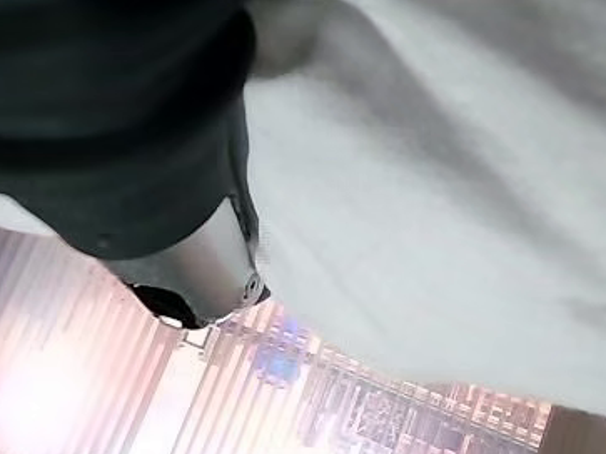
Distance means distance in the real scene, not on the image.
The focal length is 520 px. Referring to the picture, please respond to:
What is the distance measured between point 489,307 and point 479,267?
15 millimetres

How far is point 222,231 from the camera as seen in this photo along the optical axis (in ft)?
0.390

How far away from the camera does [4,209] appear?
13.7cm

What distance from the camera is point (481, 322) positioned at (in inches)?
4.58

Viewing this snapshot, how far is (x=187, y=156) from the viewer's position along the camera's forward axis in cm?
8.8

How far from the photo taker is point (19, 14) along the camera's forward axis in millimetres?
63

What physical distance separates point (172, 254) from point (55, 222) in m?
0.025

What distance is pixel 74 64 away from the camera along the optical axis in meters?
0.068

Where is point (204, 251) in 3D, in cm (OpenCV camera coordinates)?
(-2.2, 0.5, 11.8)

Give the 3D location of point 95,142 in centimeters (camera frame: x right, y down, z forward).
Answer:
(-3.2, -1.3, 8.1)

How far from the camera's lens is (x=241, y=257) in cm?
13.2

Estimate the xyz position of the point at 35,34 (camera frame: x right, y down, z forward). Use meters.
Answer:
(-0.032, -0.023, 0.064)

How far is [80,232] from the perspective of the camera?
0.101 meters

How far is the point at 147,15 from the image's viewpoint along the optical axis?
0.066 meters
